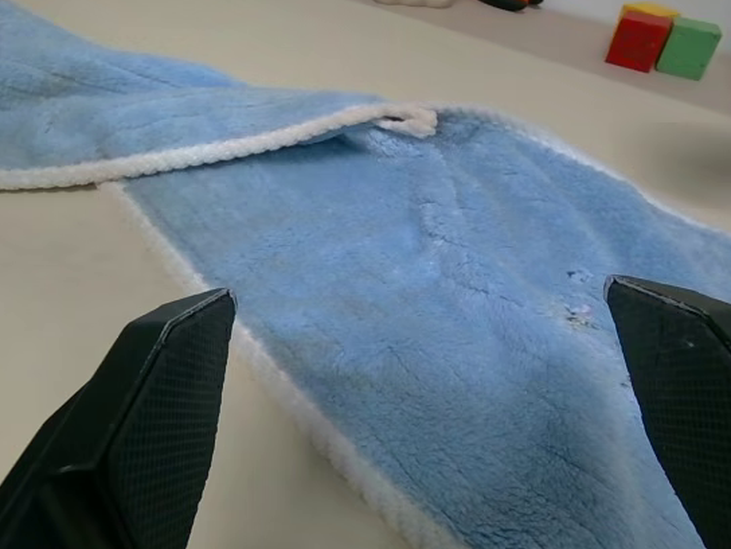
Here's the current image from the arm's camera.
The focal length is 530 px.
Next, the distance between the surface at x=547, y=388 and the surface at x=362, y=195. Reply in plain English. Straight line: 5 inches.
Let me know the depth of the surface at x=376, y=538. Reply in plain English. Depth: 5 inches.
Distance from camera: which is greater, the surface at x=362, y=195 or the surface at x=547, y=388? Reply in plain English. The more distant is the surface at x=362, y=195.
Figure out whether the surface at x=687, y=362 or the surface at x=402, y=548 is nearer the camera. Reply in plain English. The closer one is the surface at x=687, y=362.
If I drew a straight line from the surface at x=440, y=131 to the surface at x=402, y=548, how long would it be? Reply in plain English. Straight line: 8 inches.
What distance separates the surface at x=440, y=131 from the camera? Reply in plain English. It's about 10 inches away.
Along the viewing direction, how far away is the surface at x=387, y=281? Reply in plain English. Roughly 7 inches.
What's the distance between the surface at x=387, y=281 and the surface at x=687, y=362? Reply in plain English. My estimate is 5 inches.
